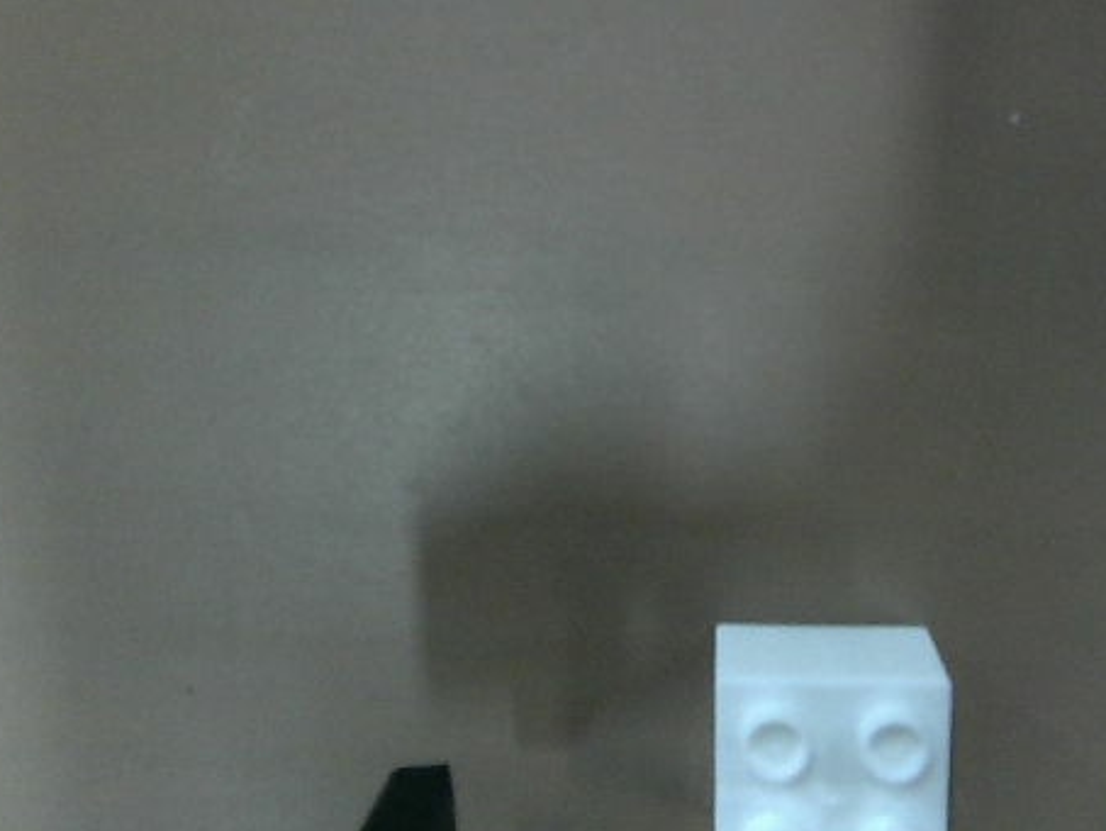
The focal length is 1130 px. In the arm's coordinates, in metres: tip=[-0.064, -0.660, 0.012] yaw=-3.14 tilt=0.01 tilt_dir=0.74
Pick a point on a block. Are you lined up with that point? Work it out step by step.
Block: pixel (831, 710)
Going straight down, the gripper lands at: (798, 777)
Error right in the picture: about 0.004 m
Error up in the picture: about 0.011 m
Picture right, in the arm's axes = (cos(yaw), sin(yaw)) = (cos(-3.14), sin(-3.14)) = (-1.000, -0.002)
Picture up, in the arm's axes = (-sin(yaw), cos(yaw)) = (0.002, -1.000)
Move = error right * picture right + error up * picture up = 0.004 * (-1.000, -0.002) + 0.011 * (0.002, -1.000) = (-0.004, -0.011) m
New position = tip + move = (-0.064, -0.660) + (-0.004, -0.011) = (-0.068, -0.671) m
Distance to move = sqrt((-0.004)^2 + (-0.011)^2) = 0.012 m
Lined up (within 0.02 m)? 0.012 < 0.02, so yes
